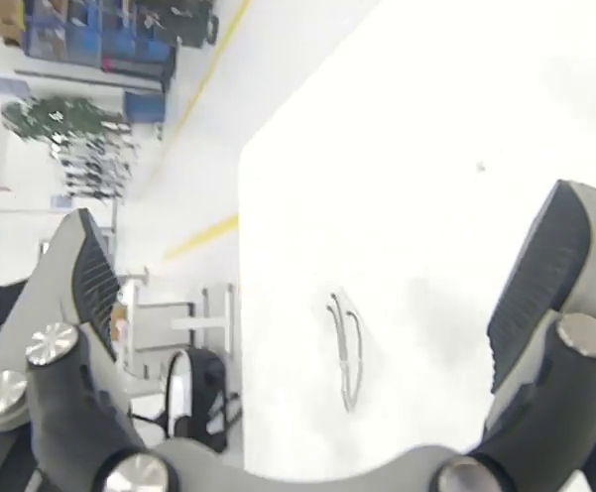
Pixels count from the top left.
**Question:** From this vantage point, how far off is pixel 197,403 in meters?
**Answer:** 2.87m

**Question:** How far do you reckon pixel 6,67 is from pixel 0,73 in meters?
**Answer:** 0.11m

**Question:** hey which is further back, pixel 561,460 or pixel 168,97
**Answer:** Pixel 168,97

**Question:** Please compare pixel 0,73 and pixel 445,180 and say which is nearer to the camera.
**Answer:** Pixel 445,180

